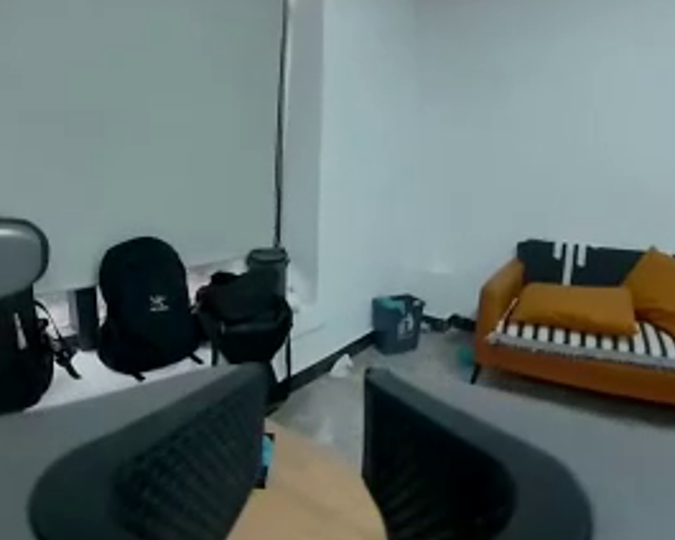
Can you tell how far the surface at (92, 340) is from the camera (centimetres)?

123.8 cm

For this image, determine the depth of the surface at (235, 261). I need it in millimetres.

1698 mm

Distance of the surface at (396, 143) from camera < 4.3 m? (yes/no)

yes

